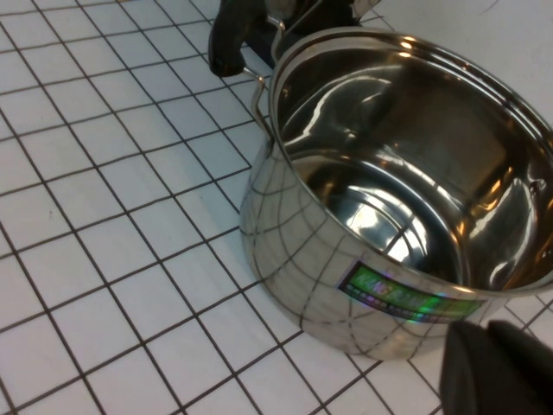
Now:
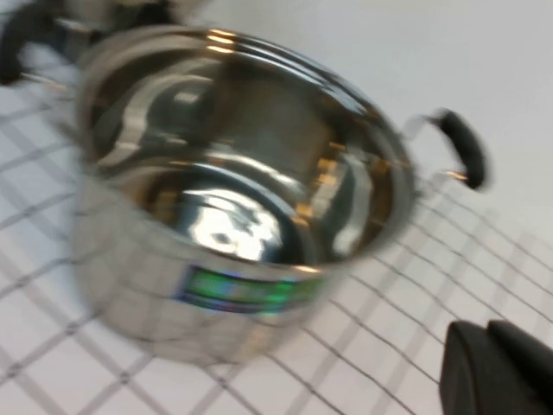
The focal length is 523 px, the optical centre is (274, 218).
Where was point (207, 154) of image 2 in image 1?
[374, 154]
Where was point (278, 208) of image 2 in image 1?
[433, 221]
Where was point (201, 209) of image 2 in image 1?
[360, 206]
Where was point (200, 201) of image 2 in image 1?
[360, 198]
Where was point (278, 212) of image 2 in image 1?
[432, 224]
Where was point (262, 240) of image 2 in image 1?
[409, 248]
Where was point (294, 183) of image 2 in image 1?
[452, 199]
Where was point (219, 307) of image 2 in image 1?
[373, 304]
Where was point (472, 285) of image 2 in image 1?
out of view
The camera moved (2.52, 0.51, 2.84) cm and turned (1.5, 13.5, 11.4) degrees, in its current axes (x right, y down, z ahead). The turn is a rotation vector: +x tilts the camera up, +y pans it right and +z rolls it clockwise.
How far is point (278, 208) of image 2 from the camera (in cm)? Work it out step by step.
Same point in image 1: (433, 221)
Lens distortion: small
Without the rotation = (433, 221) rotated by (-1.5, -13.5, -11.4) degrees = (305, 216)
Shift in x = 305 − 278 = 27 px
Pixels from centre = 305 − 274 = 31 px
Depth = (focal length × move right − pixels from centre × move ahead) ÷ shift = (523 × 2.52 − 31 × 2.84) ÷ 27 = (1317.96 − 88.04) ÷ 27 = 1229.92 ÷ 27 = 45.6 cm
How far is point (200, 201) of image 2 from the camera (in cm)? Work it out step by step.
Same point in image 1: (360, 198)
Lens distortion: small
Without the rotation = (360, 198) rotated by (-1.5, -13.5, -11.4) degrees = (232, 208)
Shift in x = 232 − 200 = 32 px
Pixels from centre = 232 − 274 = -42 px
Depth = (focal length × move right − pixels from centre × move ahead) ÷ shift = (523 × 2.52 − (-42) × 2.84) ÷ 32 = (1317.96 − (-119.28)) ÷ 32 = 1437.24 ÷ 32 = 44.9 cm
